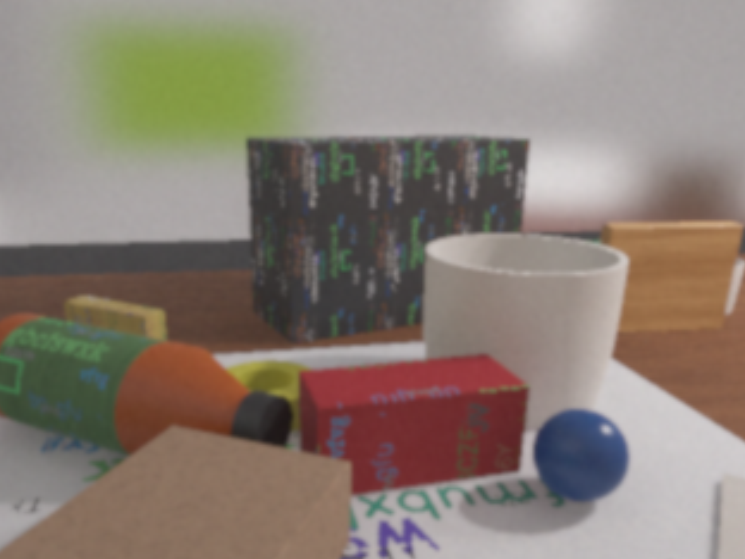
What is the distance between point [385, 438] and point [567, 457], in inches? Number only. 3
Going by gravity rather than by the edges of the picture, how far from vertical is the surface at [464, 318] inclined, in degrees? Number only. 1
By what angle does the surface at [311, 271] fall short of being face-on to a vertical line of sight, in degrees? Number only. 90
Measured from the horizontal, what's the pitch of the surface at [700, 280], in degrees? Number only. 90
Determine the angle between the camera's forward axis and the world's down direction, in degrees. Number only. 76
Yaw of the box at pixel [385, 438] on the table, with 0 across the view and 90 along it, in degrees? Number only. 17
